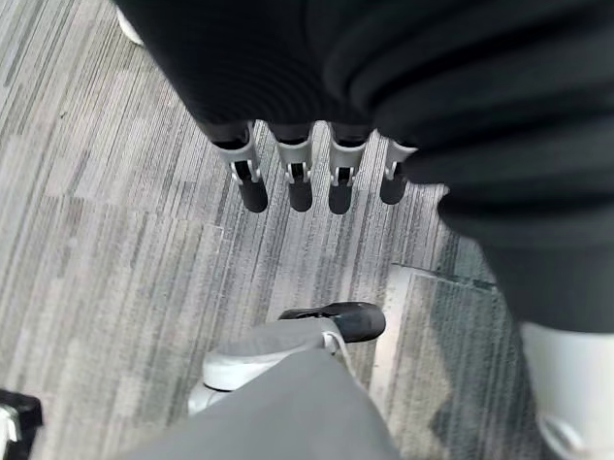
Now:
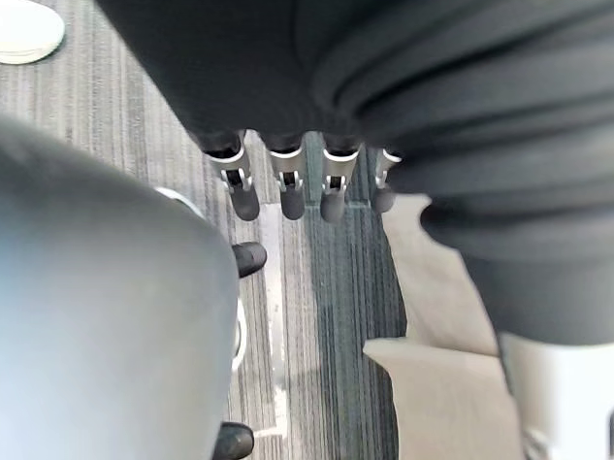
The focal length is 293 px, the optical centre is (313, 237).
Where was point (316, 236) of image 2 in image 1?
[450, 319]
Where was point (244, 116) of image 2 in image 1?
on the gripper
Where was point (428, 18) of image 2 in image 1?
on the gripper
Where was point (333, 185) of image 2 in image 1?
moved
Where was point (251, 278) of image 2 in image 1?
[361, 345]
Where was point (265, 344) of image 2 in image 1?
hidden
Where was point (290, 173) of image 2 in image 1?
moved
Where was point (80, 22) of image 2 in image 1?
hidden
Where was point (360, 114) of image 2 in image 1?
on the gripper
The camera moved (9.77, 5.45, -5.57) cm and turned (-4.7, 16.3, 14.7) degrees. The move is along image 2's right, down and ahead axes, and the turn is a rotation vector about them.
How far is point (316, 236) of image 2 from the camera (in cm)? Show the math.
Same point in image 1: (450, 319)
Lens distortion: small
Corrected for the turn = (450, 319) rotated by (4.7, -16.3, -14.7) degrees = (369, 264)
Parallax in x = 369 - 316 = 53 px
Pixels from centre = 369 - 313 = 56 px
Depth = (focal length * move right - pixels from centre * move ahead) / parallax = (293 * 9.77 - 56 * (-5.57)) / 53 = (2862.61 - (-311.92)) / 53 = 3174.53 / 53 = 59.9 cm
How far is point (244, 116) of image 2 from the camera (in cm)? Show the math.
Same point in image 1: it moves with the camera, so can't triangulate
Depth by eye ~ 8.6 cm
